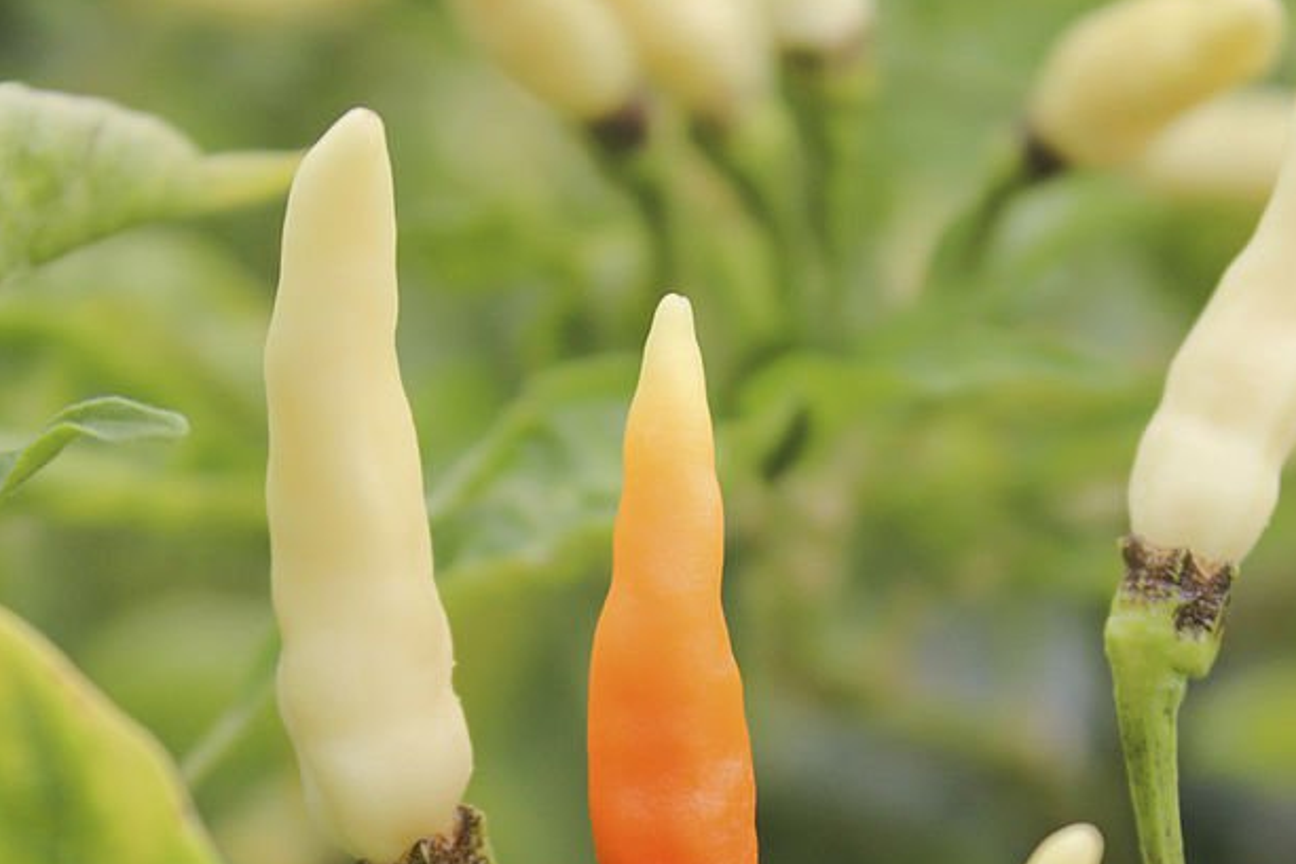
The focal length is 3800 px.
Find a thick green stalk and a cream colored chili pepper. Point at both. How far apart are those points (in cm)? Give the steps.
Thick green stalk: at (1144, 723), depth ≈ 20.1 cm
Cream colored chili pepper: at (356, 516), depth ≈ 18.8 cm
Offset across the image ≈ 4.2 cm
Depth offset = 20.1 − 18.8 = 1.3 cm
Total distance = √(offset across the image² + depth offset²) = √(4.2² + 1.3²) = 4.4 cm
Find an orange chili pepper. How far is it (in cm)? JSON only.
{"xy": [675, 729], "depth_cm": 19.1}
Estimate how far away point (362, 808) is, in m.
0.196
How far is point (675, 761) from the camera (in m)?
0.191
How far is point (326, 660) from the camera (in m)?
0.191
